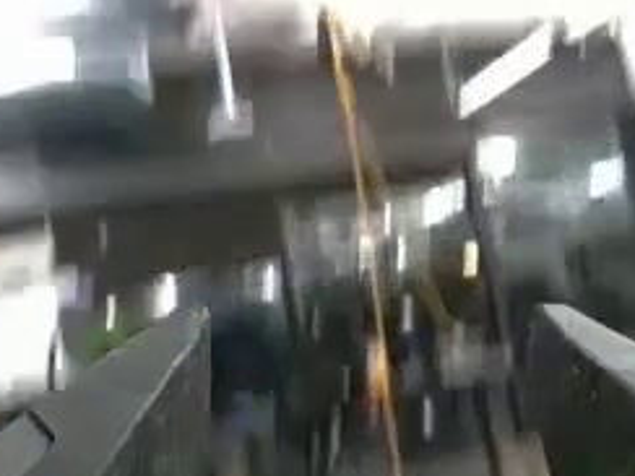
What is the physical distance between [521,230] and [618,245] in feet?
1.74

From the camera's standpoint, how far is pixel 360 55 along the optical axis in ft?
15.39

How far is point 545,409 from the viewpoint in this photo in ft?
0.33

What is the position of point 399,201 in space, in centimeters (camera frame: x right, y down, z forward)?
(44.3, -20.1, 464.7)

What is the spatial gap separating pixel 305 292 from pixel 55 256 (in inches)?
52.19

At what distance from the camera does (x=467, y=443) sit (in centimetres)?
454.3

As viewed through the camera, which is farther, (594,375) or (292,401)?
(292,401)

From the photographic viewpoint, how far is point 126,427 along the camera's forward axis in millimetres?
74

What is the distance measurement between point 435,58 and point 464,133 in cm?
45.0

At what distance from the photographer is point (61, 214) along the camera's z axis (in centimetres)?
446.6

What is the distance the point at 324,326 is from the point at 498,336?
3.081ft

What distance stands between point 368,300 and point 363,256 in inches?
9.40

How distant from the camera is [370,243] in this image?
462.1 centimetres

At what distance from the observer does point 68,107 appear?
449.3 cm

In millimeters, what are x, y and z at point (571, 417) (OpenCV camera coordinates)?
(28, 20, 94)

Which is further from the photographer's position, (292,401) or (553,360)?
(292,401)

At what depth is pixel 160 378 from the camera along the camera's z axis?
0.08m

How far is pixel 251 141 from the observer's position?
181.33 inches

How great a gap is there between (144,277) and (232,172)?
2.380 feet

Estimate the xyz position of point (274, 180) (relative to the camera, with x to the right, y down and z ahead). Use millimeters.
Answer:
(-234, -312, 4606)

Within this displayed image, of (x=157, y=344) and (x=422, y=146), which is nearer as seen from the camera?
(x=157, y=344)
